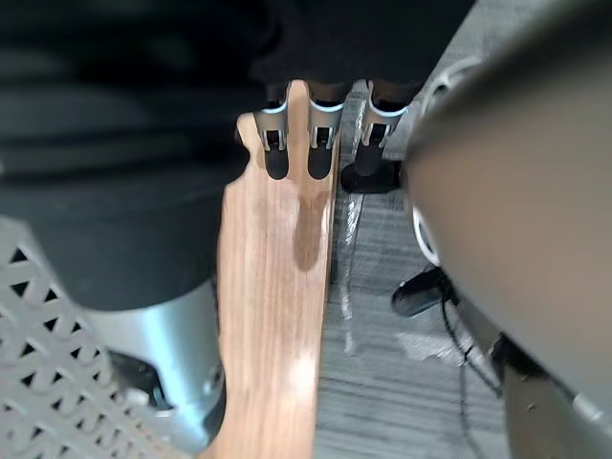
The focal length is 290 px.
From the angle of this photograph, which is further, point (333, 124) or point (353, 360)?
point (353, 360)

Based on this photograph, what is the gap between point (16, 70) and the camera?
0.123 ft

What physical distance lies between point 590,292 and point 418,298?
0.609 metres

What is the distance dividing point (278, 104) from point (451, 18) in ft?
0.241

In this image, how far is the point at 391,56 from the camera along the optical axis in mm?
69

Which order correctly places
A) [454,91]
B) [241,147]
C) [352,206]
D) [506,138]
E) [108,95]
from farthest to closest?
[352,206] > [454,91] > [506,138] > [241,147] > [108,95]

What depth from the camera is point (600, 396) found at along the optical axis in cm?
9.2

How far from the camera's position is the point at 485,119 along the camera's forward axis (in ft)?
0.334

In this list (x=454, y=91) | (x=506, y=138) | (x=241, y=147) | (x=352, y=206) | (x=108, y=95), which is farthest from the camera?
(x=352, y=206)

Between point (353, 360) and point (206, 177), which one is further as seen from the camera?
point (353, 360)

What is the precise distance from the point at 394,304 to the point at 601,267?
0.681 meters

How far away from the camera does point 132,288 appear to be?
6.1cm

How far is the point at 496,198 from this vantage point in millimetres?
100

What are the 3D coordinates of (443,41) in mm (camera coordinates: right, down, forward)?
(35, -48, 69)

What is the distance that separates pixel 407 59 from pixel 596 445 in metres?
0.221

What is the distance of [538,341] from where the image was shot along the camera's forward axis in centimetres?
10.4

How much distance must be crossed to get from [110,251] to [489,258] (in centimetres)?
12.0

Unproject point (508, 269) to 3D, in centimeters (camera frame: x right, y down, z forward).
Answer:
(7.4, 1.0, 10.2)

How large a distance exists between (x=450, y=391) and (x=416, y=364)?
0.384ft

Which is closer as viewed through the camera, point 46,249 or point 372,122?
point 46,249

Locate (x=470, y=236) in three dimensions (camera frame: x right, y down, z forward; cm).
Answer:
(6.8, -0.2, 11.4)

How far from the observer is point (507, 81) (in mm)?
95

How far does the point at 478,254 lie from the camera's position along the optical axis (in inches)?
4.44
